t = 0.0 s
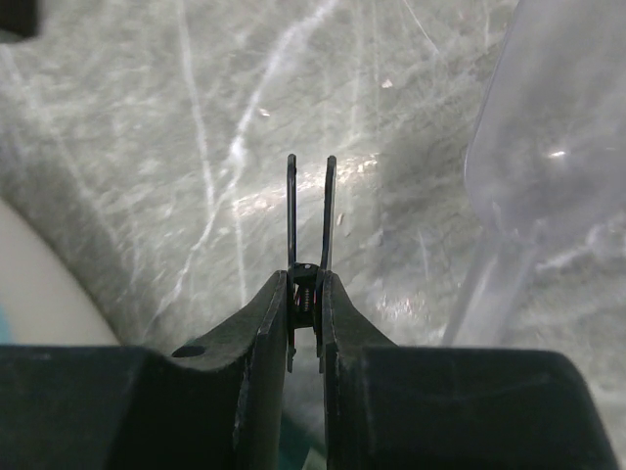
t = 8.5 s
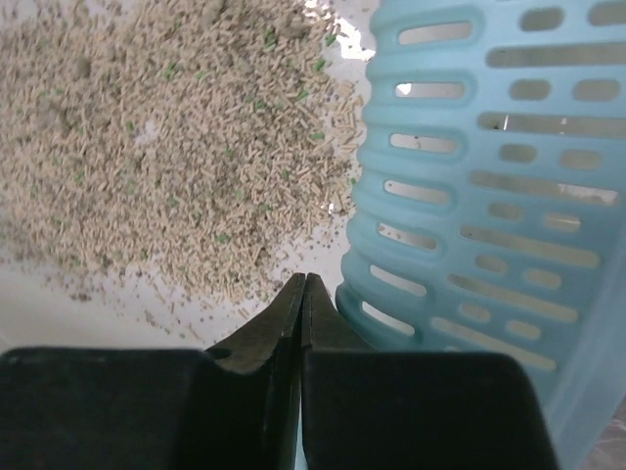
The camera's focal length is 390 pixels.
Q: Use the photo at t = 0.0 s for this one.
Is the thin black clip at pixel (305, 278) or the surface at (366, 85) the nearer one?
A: the thin black clip at pixel (305, 278)
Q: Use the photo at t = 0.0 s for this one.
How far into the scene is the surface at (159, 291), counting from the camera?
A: around 29.9 cm
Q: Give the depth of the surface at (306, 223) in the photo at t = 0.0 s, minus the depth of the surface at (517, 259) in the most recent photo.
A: 14.7 cm
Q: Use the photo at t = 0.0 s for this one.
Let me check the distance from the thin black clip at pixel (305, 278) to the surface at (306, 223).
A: around 10.0 cm
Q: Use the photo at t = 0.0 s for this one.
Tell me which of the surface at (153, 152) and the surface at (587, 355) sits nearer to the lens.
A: the surface at (587, 355)
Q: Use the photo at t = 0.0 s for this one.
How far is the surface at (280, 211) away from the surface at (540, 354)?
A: around 21.6 cm
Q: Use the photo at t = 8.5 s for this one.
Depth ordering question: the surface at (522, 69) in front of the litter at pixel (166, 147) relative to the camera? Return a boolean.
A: true
